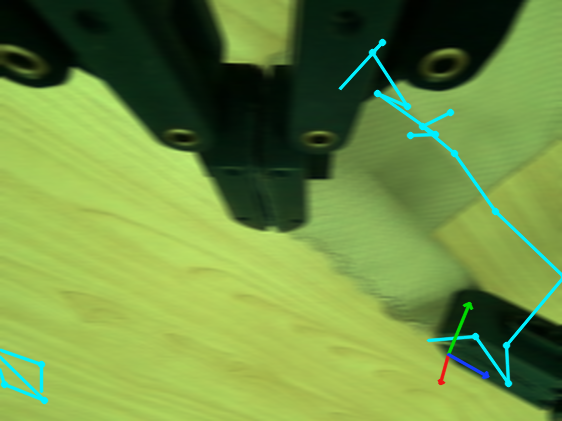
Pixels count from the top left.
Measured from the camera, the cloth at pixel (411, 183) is 19 cm away.
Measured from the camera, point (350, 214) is 11 cm away.
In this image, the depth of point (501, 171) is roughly 18 cm.
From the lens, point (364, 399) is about 31 cm away.
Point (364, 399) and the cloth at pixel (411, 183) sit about 21 cm from each other.
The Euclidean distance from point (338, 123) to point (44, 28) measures 5 cm.
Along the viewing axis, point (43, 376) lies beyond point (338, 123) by 21 cm.
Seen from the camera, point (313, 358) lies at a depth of 28 cm.
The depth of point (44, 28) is 5 cm.
